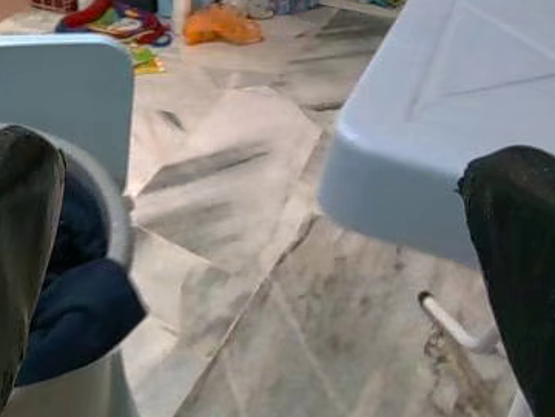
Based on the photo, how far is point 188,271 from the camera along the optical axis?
1.232m

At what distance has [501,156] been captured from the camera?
0.099 meters

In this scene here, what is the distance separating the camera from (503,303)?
96 millimetres

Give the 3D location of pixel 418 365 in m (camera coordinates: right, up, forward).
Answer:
(0.237, -0.265, 1.125)

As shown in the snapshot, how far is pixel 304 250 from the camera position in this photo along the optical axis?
1305mm

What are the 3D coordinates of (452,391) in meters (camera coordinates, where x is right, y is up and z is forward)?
(0.284, -0.299, 1.096)

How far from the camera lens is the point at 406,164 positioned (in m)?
0.262

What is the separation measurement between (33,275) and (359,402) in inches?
40.63

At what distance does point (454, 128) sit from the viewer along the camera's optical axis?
0.906 feet

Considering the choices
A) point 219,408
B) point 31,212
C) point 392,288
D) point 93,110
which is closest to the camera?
point 31,212

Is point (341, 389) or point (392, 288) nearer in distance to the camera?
point (341, 389)

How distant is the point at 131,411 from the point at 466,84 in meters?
0.519

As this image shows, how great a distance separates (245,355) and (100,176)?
0.667m

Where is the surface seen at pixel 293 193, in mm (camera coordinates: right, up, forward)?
(33, 33, 1439)

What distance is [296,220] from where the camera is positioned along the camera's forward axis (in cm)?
137.2

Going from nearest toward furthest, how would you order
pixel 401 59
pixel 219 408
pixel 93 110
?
pixel 401 59, pixel 93 110, pixel 219 408

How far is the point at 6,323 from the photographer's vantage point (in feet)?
0.248

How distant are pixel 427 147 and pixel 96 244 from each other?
0.305 meters

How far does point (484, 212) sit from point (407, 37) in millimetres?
278

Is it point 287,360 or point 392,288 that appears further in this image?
point 392,288

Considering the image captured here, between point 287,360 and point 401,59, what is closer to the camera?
point 401,59

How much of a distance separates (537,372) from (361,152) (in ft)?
0.615

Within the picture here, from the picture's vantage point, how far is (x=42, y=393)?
1.150ft
